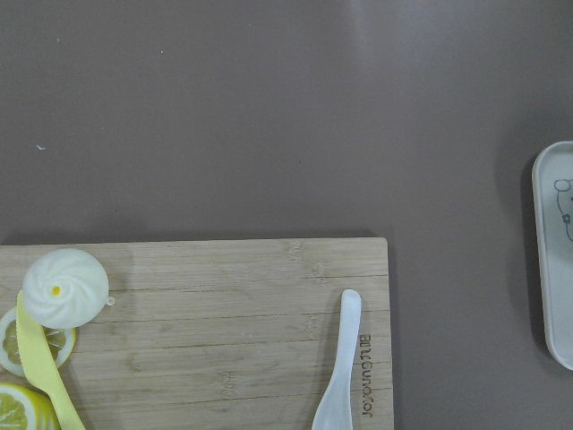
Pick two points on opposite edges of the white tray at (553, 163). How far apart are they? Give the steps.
Actual span ≈ 20.2 cm
Edge pixels: (552, 144), (552, 355)
Apparent span = 355 − 144 = 211 px
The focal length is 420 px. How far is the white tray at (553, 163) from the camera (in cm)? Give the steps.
Depth = focal length × actual span / apparent span = 420 × 20.2 / 211 = 40.2 cm
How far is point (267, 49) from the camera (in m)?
0.382
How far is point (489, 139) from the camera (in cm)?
40.9
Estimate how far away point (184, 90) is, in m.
0.370
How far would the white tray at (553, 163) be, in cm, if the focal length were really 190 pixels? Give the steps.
Depth = focal length × actual span / apparent span = 190 × 20.2 / 211 = 18.2 cm
